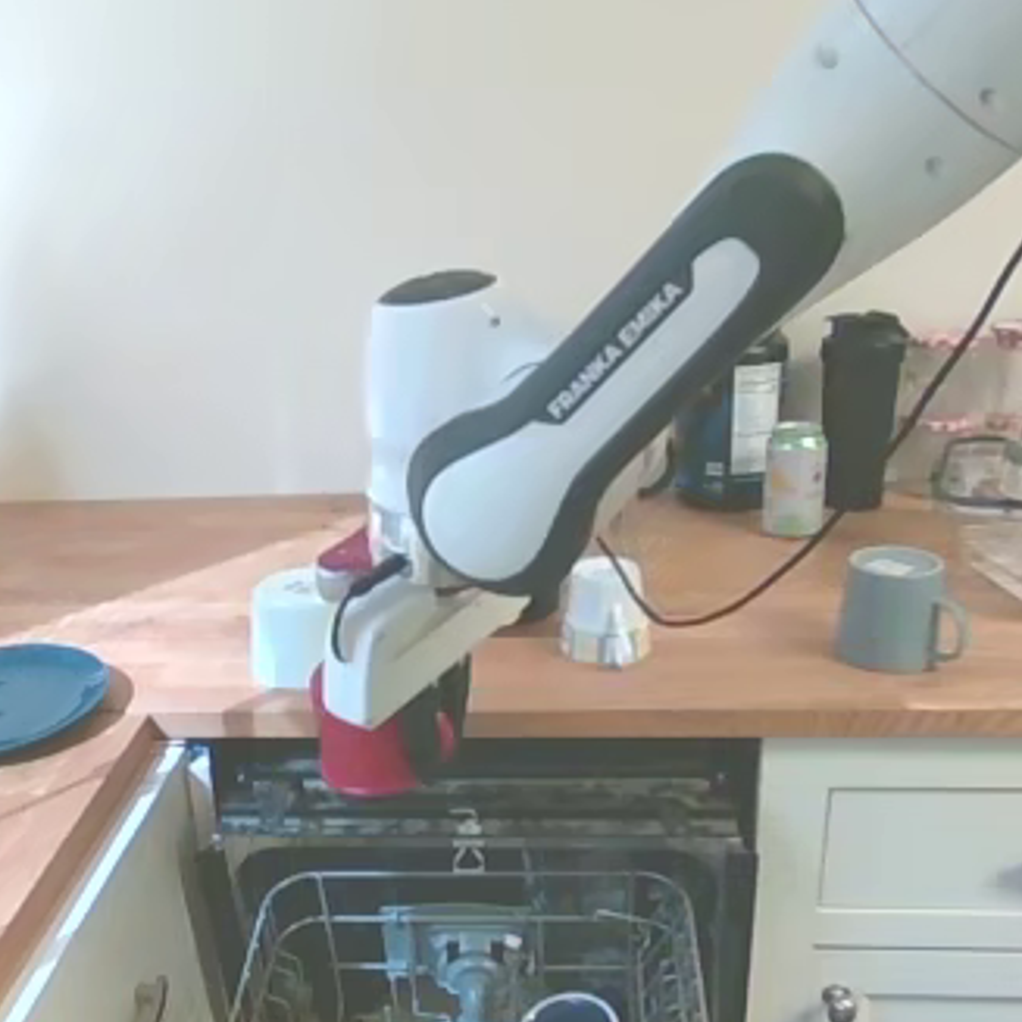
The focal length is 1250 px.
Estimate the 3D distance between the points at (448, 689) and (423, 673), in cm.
5.3
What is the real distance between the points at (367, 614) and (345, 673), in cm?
4.1
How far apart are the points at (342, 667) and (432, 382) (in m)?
0.18
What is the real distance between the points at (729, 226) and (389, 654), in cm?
33.3
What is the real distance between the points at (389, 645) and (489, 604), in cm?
11.1
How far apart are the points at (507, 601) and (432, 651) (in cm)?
8.7
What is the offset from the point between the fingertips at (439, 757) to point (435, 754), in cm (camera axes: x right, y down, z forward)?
-0.3, -0.4, -1.8
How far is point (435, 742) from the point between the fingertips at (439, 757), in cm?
3.1
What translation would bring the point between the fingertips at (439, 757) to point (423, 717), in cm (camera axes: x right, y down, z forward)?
-1.3, -3.2, -3.7
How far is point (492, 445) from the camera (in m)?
0.61
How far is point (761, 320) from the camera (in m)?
0.54
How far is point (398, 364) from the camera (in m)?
0.70
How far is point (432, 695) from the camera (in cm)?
83.9
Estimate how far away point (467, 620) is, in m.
0.83
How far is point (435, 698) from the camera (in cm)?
84.4
